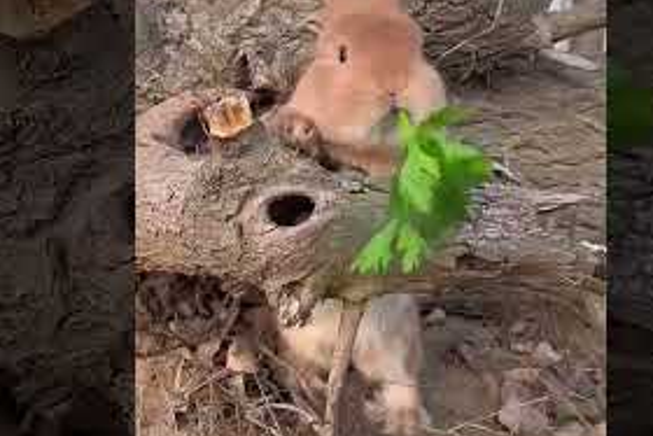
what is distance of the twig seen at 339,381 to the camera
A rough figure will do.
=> 0.75 meters.
